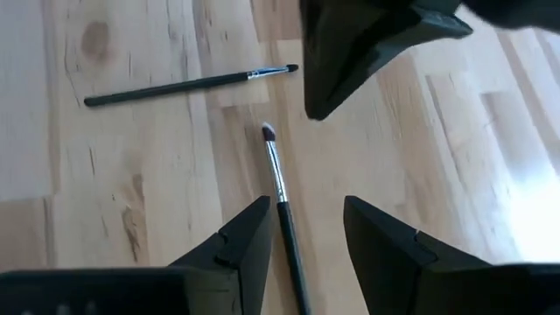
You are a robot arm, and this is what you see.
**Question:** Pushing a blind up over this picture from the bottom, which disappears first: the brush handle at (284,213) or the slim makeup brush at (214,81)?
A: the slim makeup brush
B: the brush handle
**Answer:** B

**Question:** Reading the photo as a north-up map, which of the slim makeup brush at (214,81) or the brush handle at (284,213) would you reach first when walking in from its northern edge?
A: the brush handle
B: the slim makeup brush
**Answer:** B

